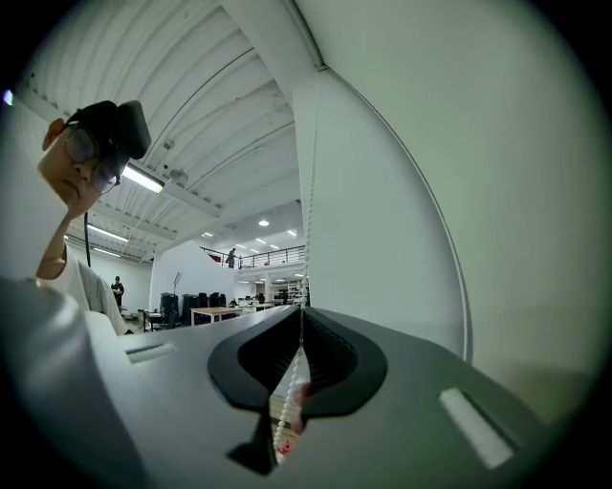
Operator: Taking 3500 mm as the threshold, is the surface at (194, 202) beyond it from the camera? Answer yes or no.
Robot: no
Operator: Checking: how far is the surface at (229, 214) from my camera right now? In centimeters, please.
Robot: 203.1 cm
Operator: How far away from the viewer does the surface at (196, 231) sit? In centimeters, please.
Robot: 231.0 cm
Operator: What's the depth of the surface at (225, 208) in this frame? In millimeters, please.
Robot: 2080 mm
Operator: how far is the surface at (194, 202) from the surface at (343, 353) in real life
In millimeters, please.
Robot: 2425 mm
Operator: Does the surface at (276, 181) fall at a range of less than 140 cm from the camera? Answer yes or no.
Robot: no
